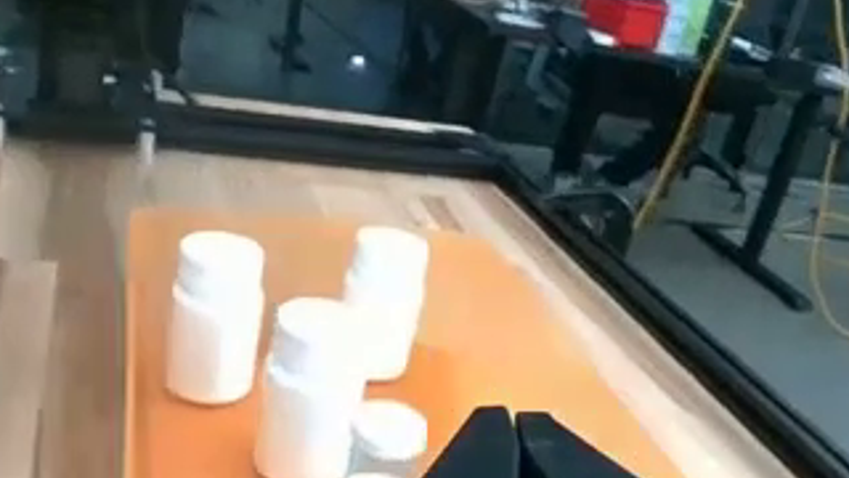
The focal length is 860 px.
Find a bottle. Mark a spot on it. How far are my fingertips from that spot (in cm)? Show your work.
Where the fingertips would meet: pixel (527, 440), depth ~ 10.9 cm
Bottle: pixel (218, 280), depth ~ 37.4 cm
Ahead = object depth - fingertip depth = 37.4 - 10.9 = 26.5 cm
Right of the fingertips ~ -10.8 cm
Down from the fingertips ~ -2.4 cm
Total distance = sqrt(ahead**2 + right**2 + down**2) = sqrt(26.5**2 + (-10.8)**2 + (-2.4)**2) = 28.7 cm
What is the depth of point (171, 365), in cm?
39.5
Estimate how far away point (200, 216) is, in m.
0.425
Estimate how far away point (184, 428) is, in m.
0.376
